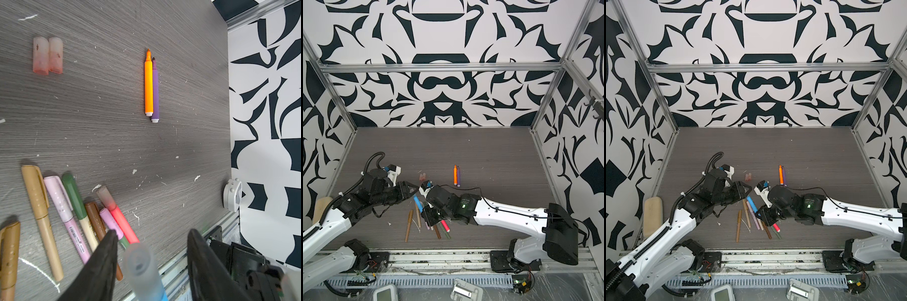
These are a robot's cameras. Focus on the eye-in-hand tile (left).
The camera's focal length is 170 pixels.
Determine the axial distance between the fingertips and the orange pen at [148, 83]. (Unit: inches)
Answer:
10.9 in from the fingertips.
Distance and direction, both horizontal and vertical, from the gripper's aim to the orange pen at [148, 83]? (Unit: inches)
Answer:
Correction is 0.1 in to the left and 1.5 in up.
